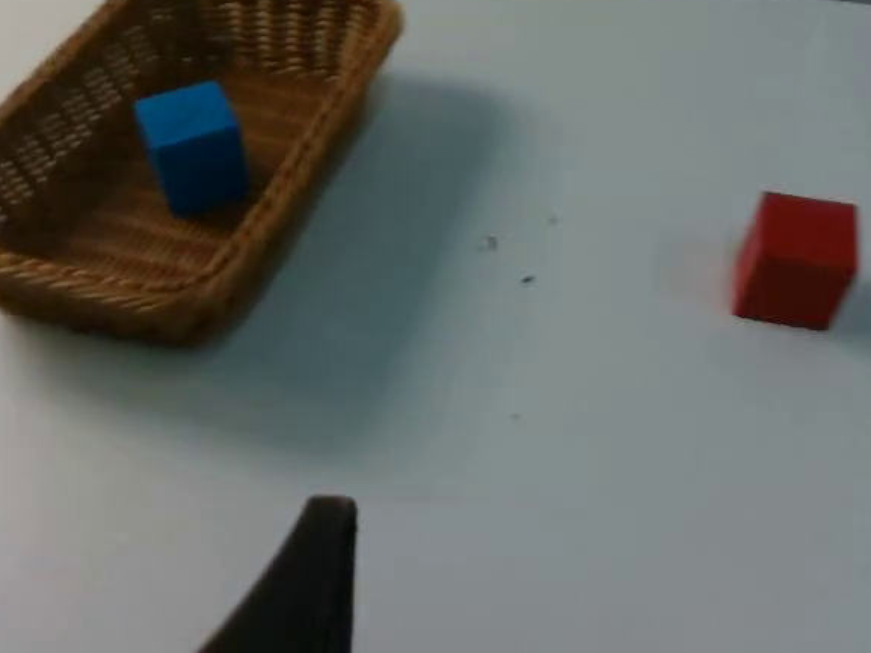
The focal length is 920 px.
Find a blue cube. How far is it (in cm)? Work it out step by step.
Position in the image: (187, 124)
Edges: (178, 89), (214, 206)
Apparent span = sqrt((214 - 178)^2 + (206 - 89)^2) = 122 px
Actual span ≈ 6.9 cm
Depth = focal length * actual span / apparent span = 920 * 6.9 / 122 = 52.0 cm
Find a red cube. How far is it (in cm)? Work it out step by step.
Position in the image: (797, 254)
Edges: (786, 324), (807, 198)
Apparent span = sqrt((807 - 786)^2 + (324 - 198)^2) = 128 px
Actual span ≈ 6.5 cm
Depth = focal length * actual span / apparent span = 920 * 6.5 / 128 = 46.7 cm
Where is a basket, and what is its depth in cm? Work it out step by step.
Position in the image: (43, 208)
Edges: (42, 64), (301, 213)
Apparent span = sqrt((301 - 42)^2 + (213 - 64)^2) = 299 px
Actual span ≈ 17.8 cm
Depth = focal length * actual span / apparent span = 920 * 17.8 / 299 = 54.8 cm
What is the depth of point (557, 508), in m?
0.417
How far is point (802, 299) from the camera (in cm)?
46.6
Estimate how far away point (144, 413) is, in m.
0.461
